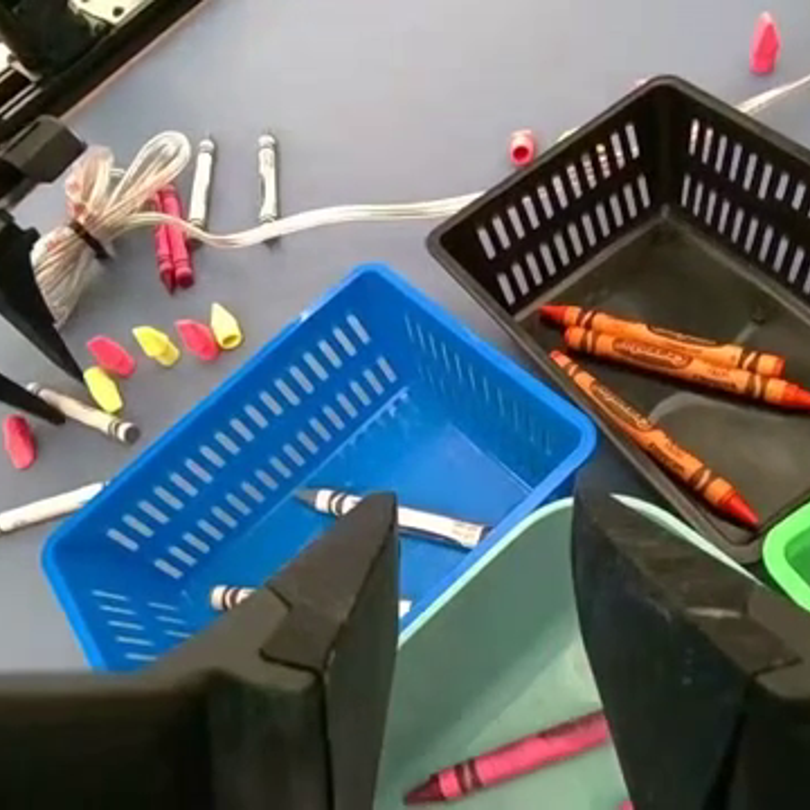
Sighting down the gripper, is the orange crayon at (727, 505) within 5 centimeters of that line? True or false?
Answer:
False.
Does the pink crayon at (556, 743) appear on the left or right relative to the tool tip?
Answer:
right
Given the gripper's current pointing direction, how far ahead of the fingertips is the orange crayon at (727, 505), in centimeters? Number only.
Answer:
10.8
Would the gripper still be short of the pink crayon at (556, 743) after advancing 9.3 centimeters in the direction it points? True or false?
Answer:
False.
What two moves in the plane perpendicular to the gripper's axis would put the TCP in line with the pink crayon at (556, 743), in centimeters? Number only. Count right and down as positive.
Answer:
2.8, 10.8
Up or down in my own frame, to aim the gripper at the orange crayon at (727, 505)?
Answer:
down
